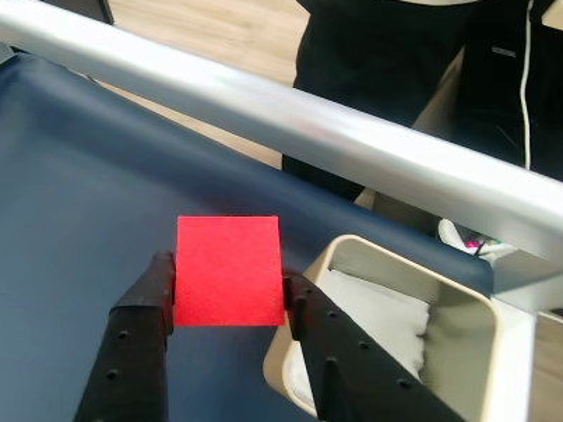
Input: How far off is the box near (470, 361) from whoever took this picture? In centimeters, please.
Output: About 17.7 cm
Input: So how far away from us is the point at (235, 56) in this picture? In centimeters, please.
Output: About 137.2 cm
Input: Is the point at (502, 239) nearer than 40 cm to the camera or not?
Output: Yes
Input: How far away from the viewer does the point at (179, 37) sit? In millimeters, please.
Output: About 1382 mm
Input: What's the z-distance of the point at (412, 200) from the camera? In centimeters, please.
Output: About 19.7 cm
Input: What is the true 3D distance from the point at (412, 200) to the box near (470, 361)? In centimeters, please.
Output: About 7.5 cm
